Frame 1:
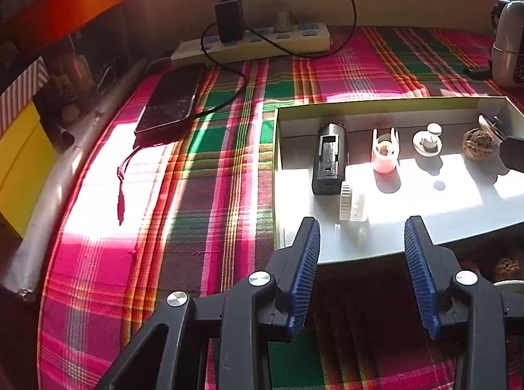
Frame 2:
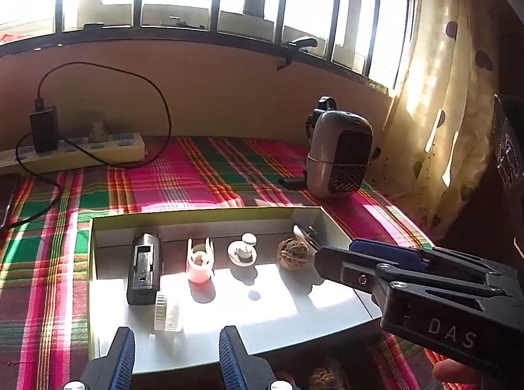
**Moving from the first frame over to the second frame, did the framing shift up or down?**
up

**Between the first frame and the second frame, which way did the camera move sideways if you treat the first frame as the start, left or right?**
right

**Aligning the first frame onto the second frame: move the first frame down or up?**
down

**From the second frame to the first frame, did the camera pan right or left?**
left

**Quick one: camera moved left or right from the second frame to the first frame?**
left

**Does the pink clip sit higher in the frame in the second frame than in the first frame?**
no

